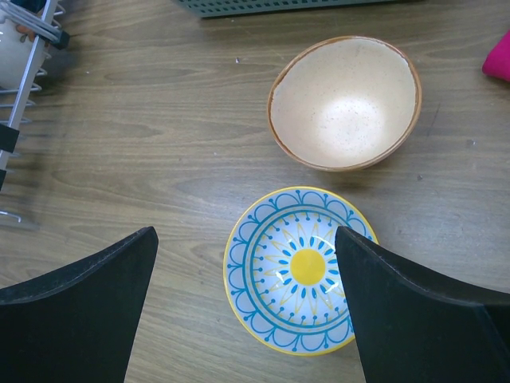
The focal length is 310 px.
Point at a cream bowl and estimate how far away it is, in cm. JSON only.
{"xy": [344, 104], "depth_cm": 29.2}
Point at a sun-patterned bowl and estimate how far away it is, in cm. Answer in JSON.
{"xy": [284, 289], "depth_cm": 27.6}
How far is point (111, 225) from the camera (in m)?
0.381
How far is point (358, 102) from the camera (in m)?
0.287
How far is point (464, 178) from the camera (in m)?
0.252
